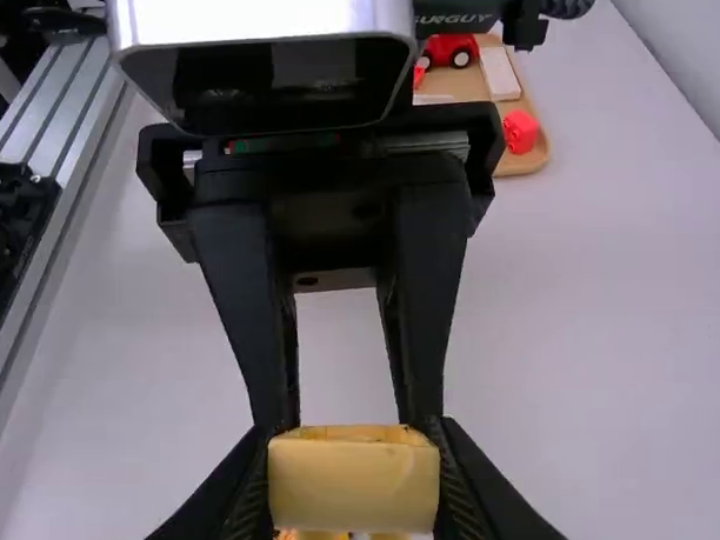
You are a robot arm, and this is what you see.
### Estimate how far from the lens the point at column 192, row 378 is. In inches, please.
14.4

### Can you estimate how far the point at column 580, row 102 is from the point at column 422, row 435 (inches)?
21.6

### the depth at the point at column 532, row 526 (inches)?
2.2

### Do you think the point at column 90, row 302 or the point at column 307, row 230 is closer to the camera?
point at column 307, row 230

### Tell me the depth offset from the point at column 422, row 435 to the point at column 580, row 102. In inches, please.
17.2

### How far back from the lens is the point at column 147, row 219 (inches)?
18.6

### how far between the point at column 90, row 302 and the point at column 147, row 219
In inches, please.
4.1

### How far are the point at column 307, row 230 and the point at column 532, row 526 from each other (inches)?
3.9

